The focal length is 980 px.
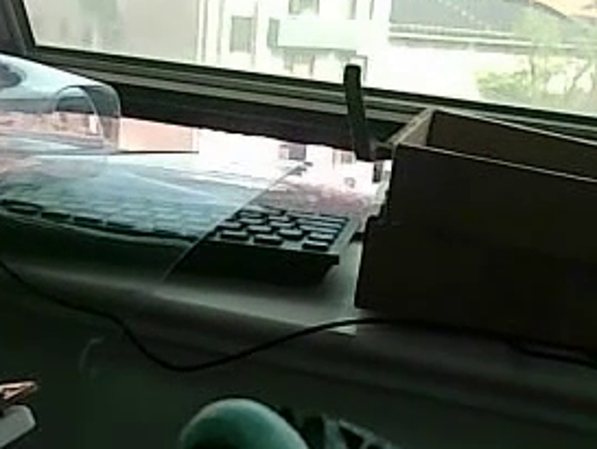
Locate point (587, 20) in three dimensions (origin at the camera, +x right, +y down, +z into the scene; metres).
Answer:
(0.286, -0.202, 0.970)

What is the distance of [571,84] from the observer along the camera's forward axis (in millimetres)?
993

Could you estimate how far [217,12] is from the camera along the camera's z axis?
44.02 inches

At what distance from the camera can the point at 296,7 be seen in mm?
1082

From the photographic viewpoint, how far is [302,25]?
108.5cm

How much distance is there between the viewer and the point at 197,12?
3.699ft

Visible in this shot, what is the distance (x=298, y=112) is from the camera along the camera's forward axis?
3.480ft

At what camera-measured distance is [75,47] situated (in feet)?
3.930

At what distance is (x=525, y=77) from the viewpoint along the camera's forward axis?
1.010m

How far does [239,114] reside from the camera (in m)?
1.089
